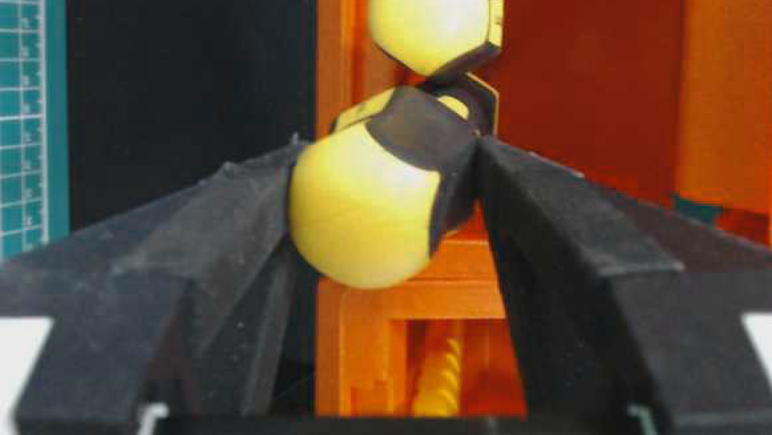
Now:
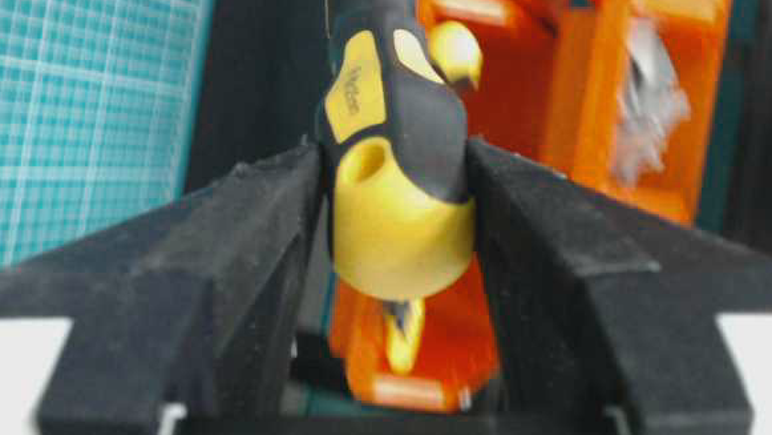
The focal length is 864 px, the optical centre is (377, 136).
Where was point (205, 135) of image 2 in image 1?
[119, 173]
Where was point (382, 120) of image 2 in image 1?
moved
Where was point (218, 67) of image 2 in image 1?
[123, 59]
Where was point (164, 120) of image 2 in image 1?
[14, 171]
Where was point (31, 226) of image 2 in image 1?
out of view
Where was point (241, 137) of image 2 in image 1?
[199, 159]
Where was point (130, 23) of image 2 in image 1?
out of view
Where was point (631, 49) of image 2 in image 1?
out of view
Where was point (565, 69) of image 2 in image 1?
out of view
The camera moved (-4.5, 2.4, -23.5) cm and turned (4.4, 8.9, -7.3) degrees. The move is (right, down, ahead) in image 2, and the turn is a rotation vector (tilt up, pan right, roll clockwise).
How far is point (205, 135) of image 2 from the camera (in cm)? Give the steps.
In image 1: (119, 173)
Lens distortion: small
Without the rotation = (119, 173) rotated by (-4.4, -8.9, 7.3) degrees = (-44, 200)
Parallax in x = -44 - 205 = -249 px
Pixels from centre = -44 - 377 = -421 px
Depth = (focal length · move right - pixels from centre · move ahead) / parallax = (864 · (-4.5) - (-421) · (-23.5)) / (-249) = (-3888 - 9893.5) / (-249) = -13781.5 / (-249) = 55.3 cm
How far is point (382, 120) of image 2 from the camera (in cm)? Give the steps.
In image 1: it moved, so can't triangulate
Depth by eye ≈ 14.7 cm
